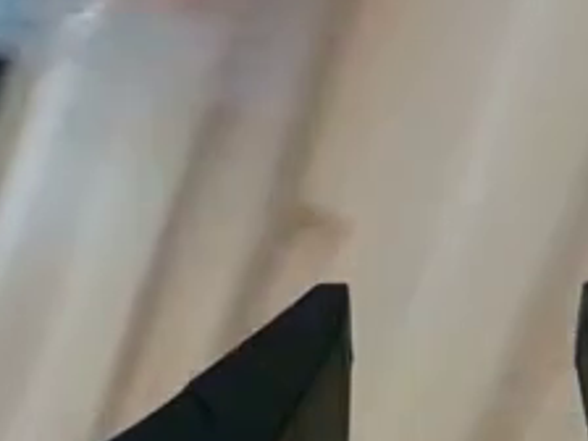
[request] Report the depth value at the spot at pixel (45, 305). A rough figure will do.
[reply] 0.40 m
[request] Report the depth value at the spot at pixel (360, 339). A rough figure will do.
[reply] 0.30 m
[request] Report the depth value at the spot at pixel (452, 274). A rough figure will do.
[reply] 0.28 m
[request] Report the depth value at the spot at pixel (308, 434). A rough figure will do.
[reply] 0.08 m
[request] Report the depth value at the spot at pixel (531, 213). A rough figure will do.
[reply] 0.27 m
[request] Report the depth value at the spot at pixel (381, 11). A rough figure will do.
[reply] 0.31 m
